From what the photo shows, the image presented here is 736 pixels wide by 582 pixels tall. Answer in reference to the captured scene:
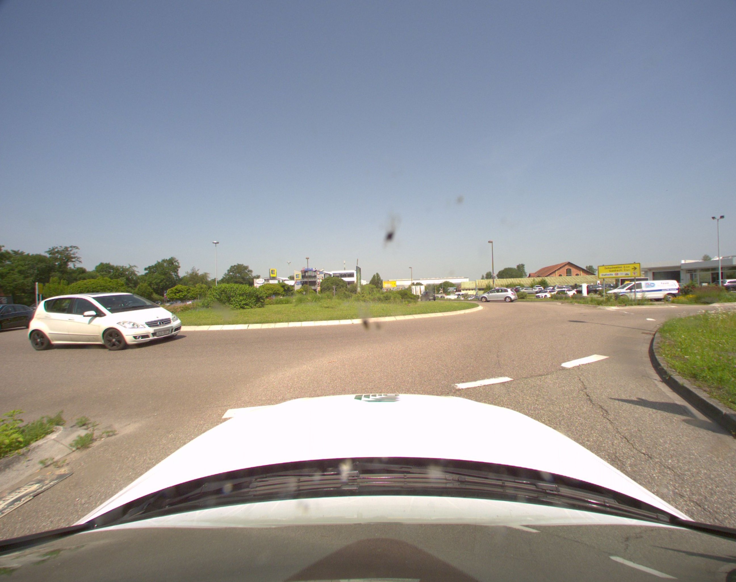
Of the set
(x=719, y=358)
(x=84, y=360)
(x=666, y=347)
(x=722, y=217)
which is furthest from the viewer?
(x=722, y=217)

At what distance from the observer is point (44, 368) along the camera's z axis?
6.01 metres

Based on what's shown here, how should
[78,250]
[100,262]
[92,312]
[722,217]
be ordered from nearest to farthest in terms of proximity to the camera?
[92,312] → [722,217] → [78,250] → [100,262]

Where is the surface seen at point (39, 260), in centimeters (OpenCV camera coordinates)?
(-7685, -658, 6352)

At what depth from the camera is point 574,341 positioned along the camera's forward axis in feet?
24.3

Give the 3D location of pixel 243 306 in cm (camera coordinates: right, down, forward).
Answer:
(-858, 111, 1817)

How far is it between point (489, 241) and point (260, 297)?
102ft

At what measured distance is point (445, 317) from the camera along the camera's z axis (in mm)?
12909

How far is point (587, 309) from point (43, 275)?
102 metres

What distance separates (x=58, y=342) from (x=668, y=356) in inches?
585

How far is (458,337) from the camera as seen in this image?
314 inches

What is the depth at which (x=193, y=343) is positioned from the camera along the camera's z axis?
8030mm

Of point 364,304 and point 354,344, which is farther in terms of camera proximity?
point 364,304

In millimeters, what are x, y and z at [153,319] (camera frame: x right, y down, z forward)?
(-6744, 917, 8451)

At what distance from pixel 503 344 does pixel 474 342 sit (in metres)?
0.68

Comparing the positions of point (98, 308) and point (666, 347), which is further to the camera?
point (98, 308)

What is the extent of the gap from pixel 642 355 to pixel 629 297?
21.1 metres

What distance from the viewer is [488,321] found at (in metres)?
11.1

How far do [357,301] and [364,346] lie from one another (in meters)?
11.8

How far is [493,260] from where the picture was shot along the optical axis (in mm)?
37941

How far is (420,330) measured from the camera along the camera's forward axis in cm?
930

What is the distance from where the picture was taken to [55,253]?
64389 millimetres

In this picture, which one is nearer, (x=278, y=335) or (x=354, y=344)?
(x=354, y=344)
